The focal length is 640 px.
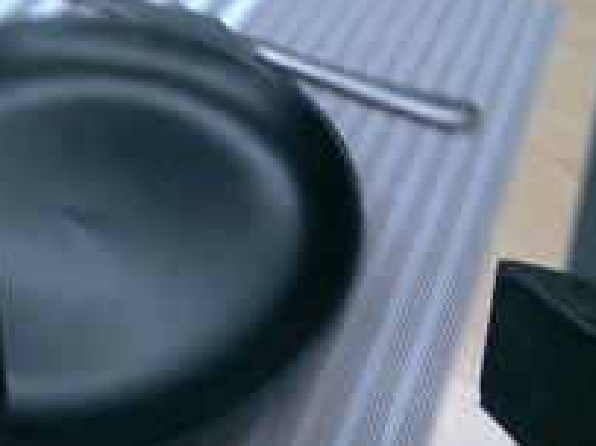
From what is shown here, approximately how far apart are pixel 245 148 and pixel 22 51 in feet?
0.366

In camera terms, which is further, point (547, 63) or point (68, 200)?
point (547, 63)

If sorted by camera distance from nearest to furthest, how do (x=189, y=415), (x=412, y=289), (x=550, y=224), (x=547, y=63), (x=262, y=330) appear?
(x=189, y=415), (x=262, y=330), (x=412, y=289), (x=550, y=224), (x=547, y=63)

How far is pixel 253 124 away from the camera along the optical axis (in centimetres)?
27.7

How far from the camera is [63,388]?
20.1 cm

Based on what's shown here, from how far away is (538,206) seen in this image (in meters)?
0.292

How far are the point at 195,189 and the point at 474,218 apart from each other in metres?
0.117

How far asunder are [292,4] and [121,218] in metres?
0.178

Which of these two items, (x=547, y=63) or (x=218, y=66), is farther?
(x=547, y=63)

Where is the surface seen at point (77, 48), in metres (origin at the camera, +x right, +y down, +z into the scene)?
(-0.101, -0.081, 0.285)

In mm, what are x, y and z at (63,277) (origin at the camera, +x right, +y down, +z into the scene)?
(-87, 20, 227)

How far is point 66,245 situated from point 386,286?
0.407ft

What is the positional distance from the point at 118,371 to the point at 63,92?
13.9cm

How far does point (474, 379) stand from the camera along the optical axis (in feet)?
0.769

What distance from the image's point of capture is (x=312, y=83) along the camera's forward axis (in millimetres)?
321

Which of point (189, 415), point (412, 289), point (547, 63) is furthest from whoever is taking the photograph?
point (547, 63)

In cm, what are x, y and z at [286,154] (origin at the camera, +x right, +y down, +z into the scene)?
(-0.6, -2.8, 26.8)

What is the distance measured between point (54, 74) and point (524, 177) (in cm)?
21.5

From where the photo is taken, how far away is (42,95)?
10.91 inches

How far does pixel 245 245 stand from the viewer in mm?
247

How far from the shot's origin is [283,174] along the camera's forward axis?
0.265 m

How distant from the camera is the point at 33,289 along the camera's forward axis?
0.726ft

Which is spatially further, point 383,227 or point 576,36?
point 576,36
